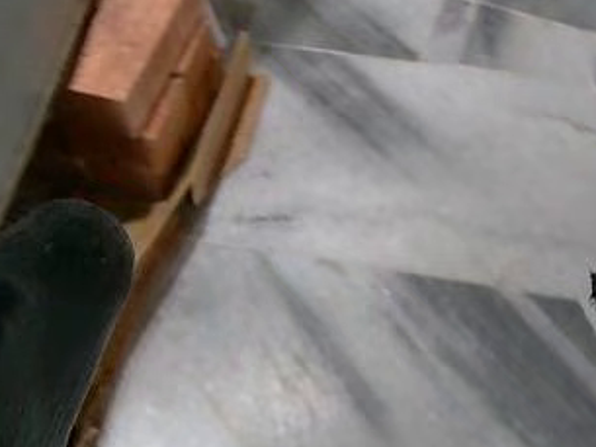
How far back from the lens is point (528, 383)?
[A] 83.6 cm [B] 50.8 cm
A
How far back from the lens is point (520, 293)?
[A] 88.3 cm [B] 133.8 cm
A
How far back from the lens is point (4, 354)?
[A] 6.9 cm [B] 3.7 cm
A
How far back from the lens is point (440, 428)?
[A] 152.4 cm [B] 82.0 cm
B
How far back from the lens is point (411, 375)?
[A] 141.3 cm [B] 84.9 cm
B
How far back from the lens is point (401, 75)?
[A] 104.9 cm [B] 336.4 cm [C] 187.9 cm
A
